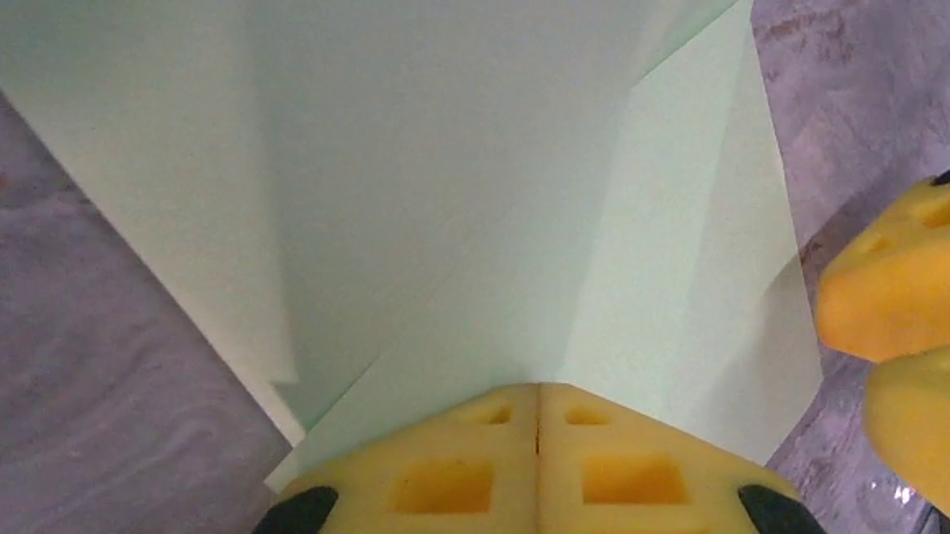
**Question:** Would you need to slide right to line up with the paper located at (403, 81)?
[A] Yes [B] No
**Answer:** [B]

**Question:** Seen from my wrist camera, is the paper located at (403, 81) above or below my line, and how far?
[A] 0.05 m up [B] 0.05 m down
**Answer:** [A]

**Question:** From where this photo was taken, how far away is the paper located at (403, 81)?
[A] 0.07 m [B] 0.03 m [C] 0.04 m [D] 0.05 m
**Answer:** [A]

